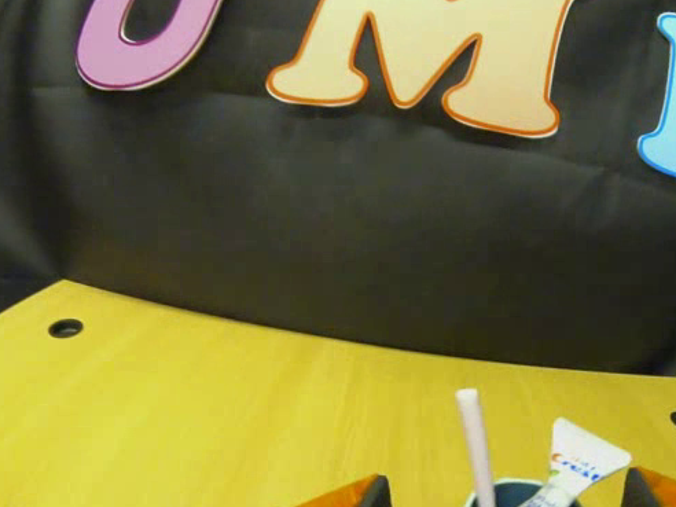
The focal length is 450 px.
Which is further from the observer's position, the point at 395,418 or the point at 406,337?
the point at 406,337

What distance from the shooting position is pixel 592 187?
505mm

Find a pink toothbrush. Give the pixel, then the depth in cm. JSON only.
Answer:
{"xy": [477, 463], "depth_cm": 21.9}

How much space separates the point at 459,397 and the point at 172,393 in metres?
0.358

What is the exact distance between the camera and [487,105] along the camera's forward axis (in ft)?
1.636

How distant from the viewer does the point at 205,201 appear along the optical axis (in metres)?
0.579

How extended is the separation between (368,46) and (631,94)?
35.5cm

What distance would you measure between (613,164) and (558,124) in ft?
0.328

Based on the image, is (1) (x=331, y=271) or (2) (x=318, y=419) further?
(1) (x=331, y=271)

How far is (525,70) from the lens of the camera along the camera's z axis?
0.479 m

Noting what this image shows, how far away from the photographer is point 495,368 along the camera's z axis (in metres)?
0.584

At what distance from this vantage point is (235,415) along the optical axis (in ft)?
1.438

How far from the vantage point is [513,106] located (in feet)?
1.623

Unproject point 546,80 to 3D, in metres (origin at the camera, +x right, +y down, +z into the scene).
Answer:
(0.242, -0.261, 0.478)

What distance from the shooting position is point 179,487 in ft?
1.063

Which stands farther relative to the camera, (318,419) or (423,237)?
(423,237)

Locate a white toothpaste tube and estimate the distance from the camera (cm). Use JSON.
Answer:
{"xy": [566, 481], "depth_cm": 18.8}

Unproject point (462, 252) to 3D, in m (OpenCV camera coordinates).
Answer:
(0.163, -0.003, 0.561)

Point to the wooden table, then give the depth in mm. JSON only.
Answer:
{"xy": [180, 434], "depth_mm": 394}

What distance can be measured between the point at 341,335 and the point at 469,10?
20.87 inches
